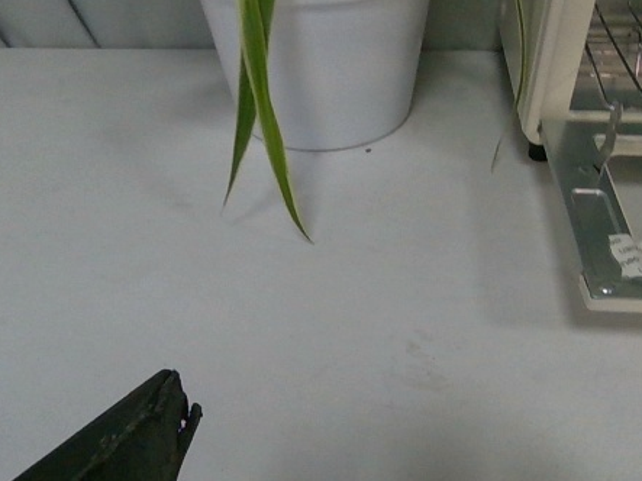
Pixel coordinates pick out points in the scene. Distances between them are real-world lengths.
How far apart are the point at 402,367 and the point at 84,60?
1.596ft

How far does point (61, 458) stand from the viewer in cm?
7.5

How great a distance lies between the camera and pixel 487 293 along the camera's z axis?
30.9 cm

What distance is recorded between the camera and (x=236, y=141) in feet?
1.051

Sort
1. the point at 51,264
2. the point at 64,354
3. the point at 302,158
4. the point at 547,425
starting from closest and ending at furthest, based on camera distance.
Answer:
the point at 547,425 → the point at 64,354 → the point at 51,264 → the point at 302,158

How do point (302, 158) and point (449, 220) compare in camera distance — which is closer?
point (449, 220)

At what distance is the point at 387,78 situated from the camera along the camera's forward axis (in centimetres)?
40.1

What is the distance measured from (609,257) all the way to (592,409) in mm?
71

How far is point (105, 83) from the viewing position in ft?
1.822

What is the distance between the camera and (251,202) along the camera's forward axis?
1.280 feet

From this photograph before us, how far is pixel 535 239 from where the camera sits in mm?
342

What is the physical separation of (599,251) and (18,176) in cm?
39.5

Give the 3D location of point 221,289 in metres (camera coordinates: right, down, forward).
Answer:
(-0.055, 0.027, 0.326)

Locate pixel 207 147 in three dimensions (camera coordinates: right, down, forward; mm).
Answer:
(-85, -70, 451)

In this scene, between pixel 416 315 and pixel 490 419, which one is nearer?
pixel 490 419

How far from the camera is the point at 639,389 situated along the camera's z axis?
25.2 cm

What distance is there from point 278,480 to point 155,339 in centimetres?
10.7

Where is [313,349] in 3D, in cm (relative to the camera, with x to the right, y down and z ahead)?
(-0.3, 5.4, 28.5)

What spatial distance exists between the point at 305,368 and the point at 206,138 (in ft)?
0.810

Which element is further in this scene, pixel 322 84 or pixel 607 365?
pixel 322 84

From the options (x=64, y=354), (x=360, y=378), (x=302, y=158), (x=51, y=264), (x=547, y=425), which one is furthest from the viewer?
(x=302, y=158)

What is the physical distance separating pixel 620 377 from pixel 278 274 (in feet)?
0.610

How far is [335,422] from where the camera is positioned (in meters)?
0.251
